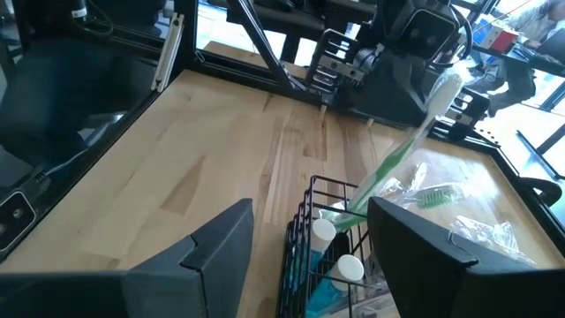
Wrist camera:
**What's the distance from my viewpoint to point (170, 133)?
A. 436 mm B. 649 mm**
A.

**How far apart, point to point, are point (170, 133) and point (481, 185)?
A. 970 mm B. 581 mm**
B.

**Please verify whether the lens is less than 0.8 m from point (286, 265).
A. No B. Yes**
B.

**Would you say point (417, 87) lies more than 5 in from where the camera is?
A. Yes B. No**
A.

